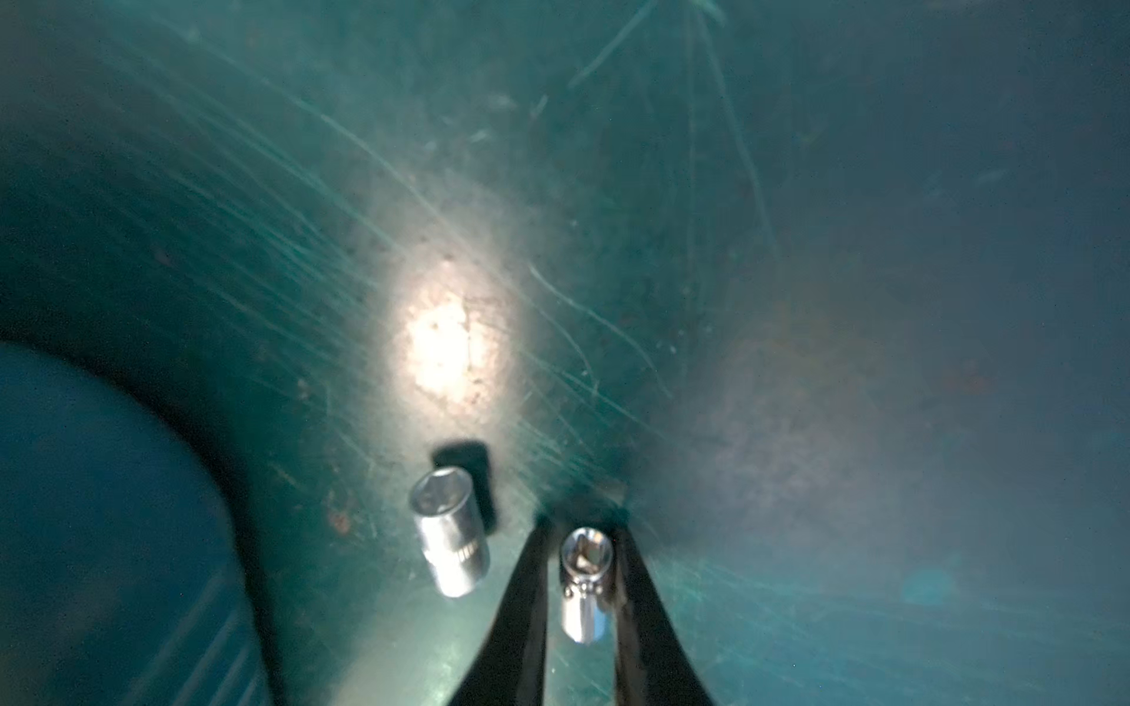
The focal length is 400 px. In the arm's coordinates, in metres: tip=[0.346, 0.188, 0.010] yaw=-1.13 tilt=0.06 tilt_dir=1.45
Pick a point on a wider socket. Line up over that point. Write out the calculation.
Wider socket: at (448, 536)
Spot straight below the gripper: (564, 568)
Gap right in the image ≈ -0.022 m
Gap up in the image ≈ 0.022 m
Image right, in the arm's axes = (cos(yaw), sin(yaw)) = (cos(-1.13), sin(-1.13)) = (0.427, -0.904)
Image up, in the arm's axes = (-sin(yaw), cos(yaw)) = (0.904, 0.427)
Move = gap right · image right + gap up · image up = -0.022 · (0.427, -0.904) + 0.022 · (0.904, 0.427) = (0.010, 0.029) m
Goal = tip + move = (0.346, 0.188) + (0.010, 0.029) = (0.356, 0.217) m
Distance to move = √(0.010² + 0.029²) = 0.031 m
Lined up before the move (within 0.02 m)? 0.031 ≥ 0.02, so no
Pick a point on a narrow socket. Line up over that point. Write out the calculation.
Narrow socket: at (584, 580)
Spot straight below the gripper: (564, 568)
Gap right in the image ≈ 0.005 m
Gap up in the image ≈ 0.009 m, after correcting for the viewing angle (in raw pixels, the point is below the landing spot)
Image right, in the arm's axes = (cos(yaw), sin(yaw)) = (cos(-1.13), sin(-1.13)) = (0.427, -0.904)
Image up, in the arm's axes = (-sin(yaw), cos(yaw)) = (0.904, 0.427)
Move = gap right · image right + gap up · image up = 0.005 · (0.427, -0.904) + 0.009 · (0.904, 0.427) = (0.010, -0.001) m
Goal = tip + move = (0.346, 0.188) + (0.010, -0.001) = (0.356, 0.187) m
Distance to move = √(0.010² + (-0.001)²) = 0.010 m
Lined up before the move (within 0.02 m)? 0.010 < 0.02, so yes
